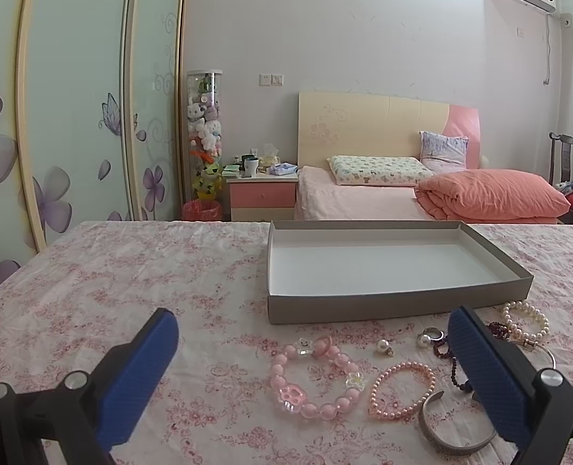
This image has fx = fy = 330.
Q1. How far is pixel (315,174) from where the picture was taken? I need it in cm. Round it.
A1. I'd estimate 215 cm.

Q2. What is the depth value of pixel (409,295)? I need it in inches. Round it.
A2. That's 12 in.

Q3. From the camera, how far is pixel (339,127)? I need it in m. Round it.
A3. Depth: 2.24 m.

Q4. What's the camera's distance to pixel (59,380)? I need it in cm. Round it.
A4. Estimated at 22 cm.

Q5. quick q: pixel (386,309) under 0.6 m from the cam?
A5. Yes.

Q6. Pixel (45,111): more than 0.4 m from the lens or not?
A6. Yes.

